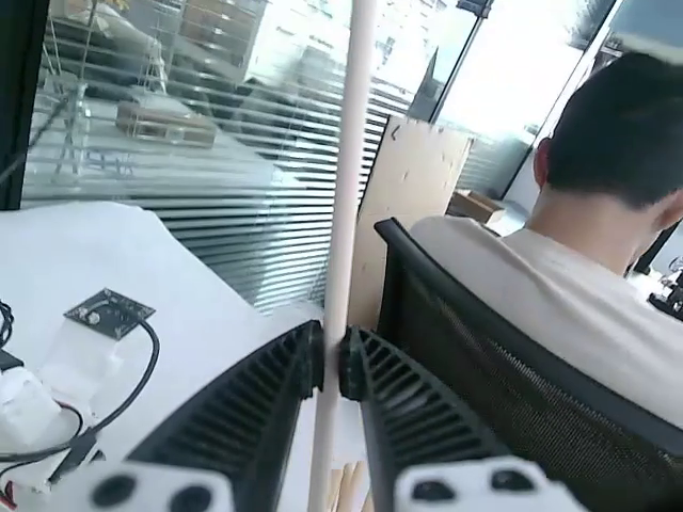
Question: The spot at pixel (24, 259) or the spot at pixel (25, 346): which one is farther away from the camera?
Answer: the spot at pixel (24, 259)

Question: which is nearer, the spot at pixel (165, 347) or the spot at pixel (219, 449)
Answer: the spot at pixel (219, 449)

Question: How much deeper does the spot at pixel (570, 123) sit in the image than the spot at pixel (238, 457)?
Answer: roughly 49.3 centimeters

Question: From this vantage point, how far off is the spot at pixel (600, 281)?
Answer: roughly 53.9 centimeters

Question: Any idea how far the spot at pixel (219, 449) is from the spot at pixel (24, 259)?
Answer: roughly 54.6 centimeters

Question: how far is the spot at pixel (25, 346) from the spot at pixel (600, 281) in real life
Answer: roughly 57.8 centimeters

Question: Estimate, in the real 3D scene, the distance from the spot at pixel (570, 123) to the spot at pixel (165, 347).
Answer: roughly 52.4 centimeters

